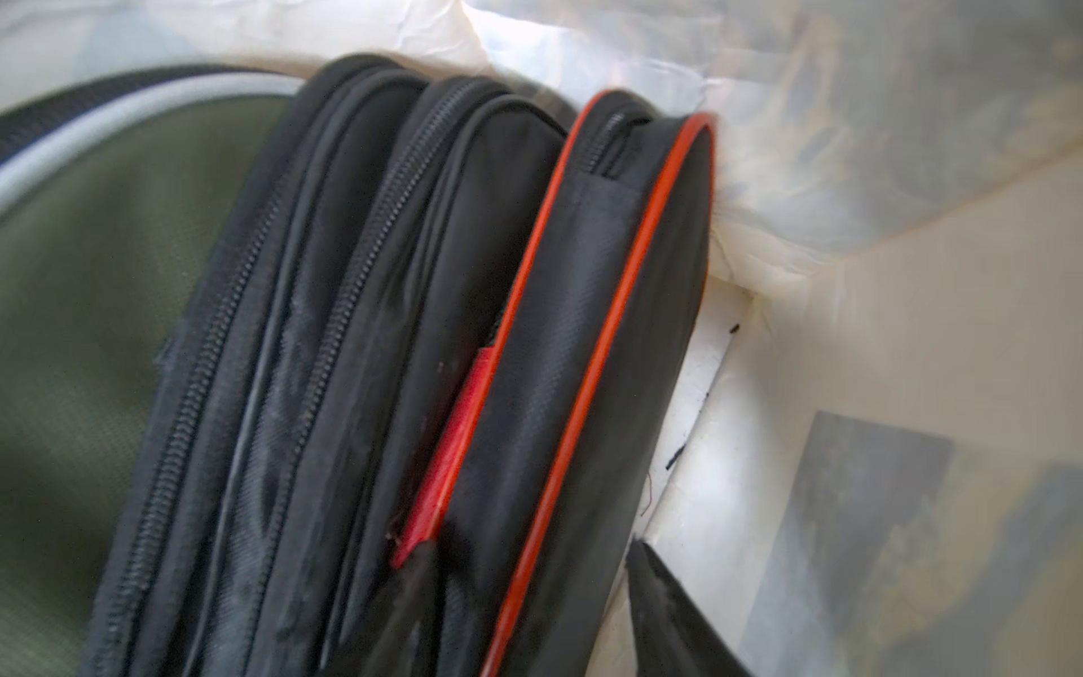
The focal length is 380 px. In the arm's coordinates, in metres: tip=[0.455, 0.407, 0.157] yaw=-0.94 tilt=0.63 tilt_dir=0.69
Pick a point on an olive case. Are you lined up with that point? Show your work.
Olive case: pixel (89, 293)
Spot straight below the gripper: (532, 556)
Offset right in the image: about -0.101 m
Offset up in the image: about 0.058 m
Image right, in the arm's axes = (cos(yaw), sin(yaw)) = (cos(-0.94), sin(-0.94)) = (0.590, -0.808)
Image up, in the arm's axes = (-sin(yaw), cos(yaw)) = (0.808, 0.590)
Move = offset right * image right + offset up * image up = -0.101 * (0.590, -0.808) + 0.058 * (0.808, 0.590) = (-0.013, 0.116) m
New position = tip + move = (0.455, 0.407) + (-0.013, 0.116) = (0.442, 0.523) m
Length of the move = sqrt((-0.013)^2 + 0.116^2) = 0.117 m
Lined up (within 0.02 m)? 0.117 >= 0.02, so no
